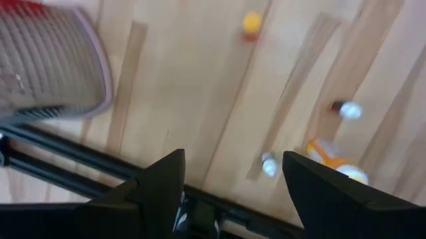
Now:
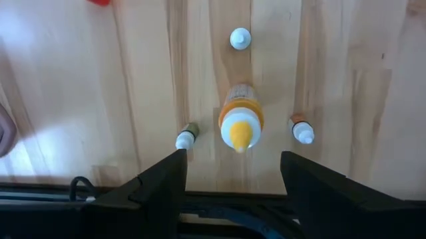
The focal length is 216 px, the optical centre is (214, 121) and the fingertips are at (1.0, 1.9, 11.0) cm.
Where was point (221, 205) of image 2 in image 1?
[269, 225]
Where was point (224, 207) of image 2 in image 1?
[271, 227]
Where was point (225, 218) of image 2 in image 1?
[269, 238]
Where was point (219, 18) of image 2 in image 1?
[331, 86]
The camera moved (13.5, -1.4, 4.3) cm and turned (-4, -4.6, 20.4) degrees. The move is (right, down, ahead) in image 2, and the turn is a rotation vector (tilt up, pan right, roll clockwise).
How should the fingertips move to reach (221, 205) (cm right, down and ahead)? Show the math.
Match in image 1: (269, 225)
Lens distortion: small
With the camera's turn undone = (269, 225) rotated by (4, 4.6, -20.4) degrees = (316, 182)
Disparity in x = 316 - 221 = 95 px
Pixels from centre = 316 - 214 = 102 px
Depth = (focal length * move right - pixels from centre * move ahead) / disparity = (216 * 13.5 - 102 * 4.3) / 95 = (2916 - 438.6) / 95 = 2477.4 / 95 = 26.1 cm
Right of the camera = (x - centre x) * depth / focal length = (221 - 214) * 26.1 / 216 = 0.8 cm
Down from the camera = (y - centre y) * depth / focal length = (205 - 121) * 26.1 / 216 = 10.2 cm
Offset = (right, down, depth) - fingertips = (0.8, 10.2, 26.1) - (1.0, 1.9, 11.0) = (-0.2, 8.3, 15.1) cm
Between the fingers? no
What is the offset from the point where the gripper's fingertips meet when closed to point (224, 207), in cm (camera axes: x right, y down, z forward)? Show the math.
Match in image 1: (271, 227)
Lens distortion: small
With the camera's turn undone = (271, 227) rotated by (4, 4.6, -20.4) degrees = (319, 183)
Disparity in x = 319 - 224 = 95 px
Pixels from centre = 319 - 214 = 105 px
Depth = (focal length * move right - pixels from centre * move ahead) / disparity = (216 * 13.5 - 105 * 4.3) / 95 = (2916 - 451.5) / 95 = 2464.5 / 95 = 25.9 cm
Right of the camera = (x - centre x) * depth / focal length = (224 - 214) * 25.9 / 216 = 1.2 cm
Down from the camera = (y - centre y) * depth / focal length = (207 - 121) * 25.9 / 216 = 10.3 cm
Offset = (right, down, depth) - fingertips = (1.2, 10.3, 25.9) - (1.0, 1.9, 11.0) = (0.2, 8.4, 14.9) cm
Between the fingers? no
